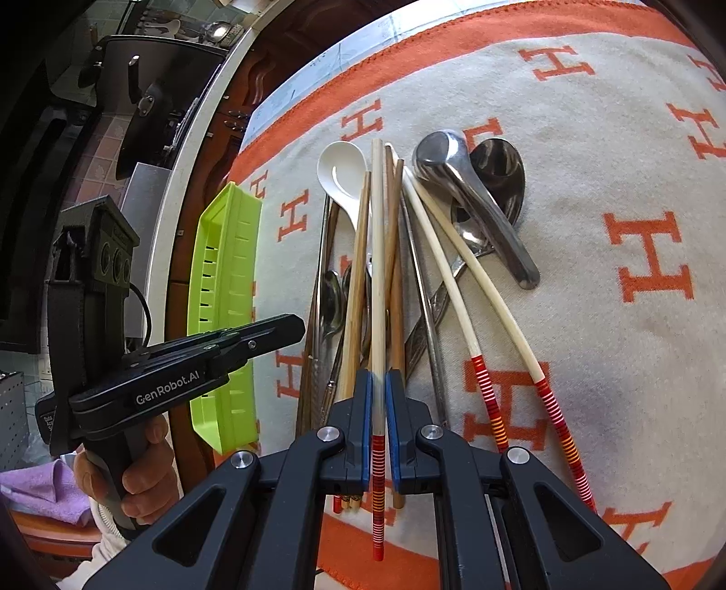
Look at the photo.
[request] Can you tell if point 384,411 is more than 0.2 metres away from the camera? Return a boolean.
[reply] False
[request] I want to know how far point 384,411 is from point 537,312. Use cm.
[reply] Roughly 8.6 centimetres.
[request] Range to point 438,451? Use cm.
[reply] The depth is 7.1 centimetres.
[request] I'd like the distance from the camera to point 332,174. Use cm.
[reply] It's roughly 19.9 centimetres from the lens.
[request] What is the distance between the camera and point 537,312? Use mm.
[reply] Maybe 120 millimetres.
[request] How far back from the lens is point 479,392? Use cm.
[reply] Roughly 13.5 centimetres from the viewpoint.
